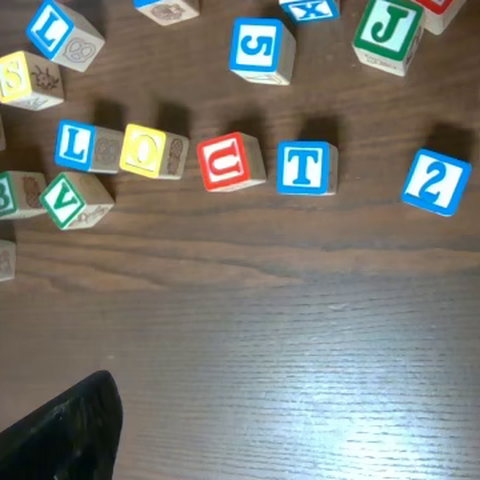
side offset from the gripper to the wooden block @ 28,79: 0.190 meters left
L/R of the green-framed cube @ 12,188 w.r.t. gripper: Left
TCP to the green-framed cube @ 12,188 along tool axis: 0.220 meters
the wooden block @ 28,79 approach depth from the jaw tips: 0.240 meters
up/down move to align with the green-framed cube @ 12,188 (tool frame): 0.024 meters down
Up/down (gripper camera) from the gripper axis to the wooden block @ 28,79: Up
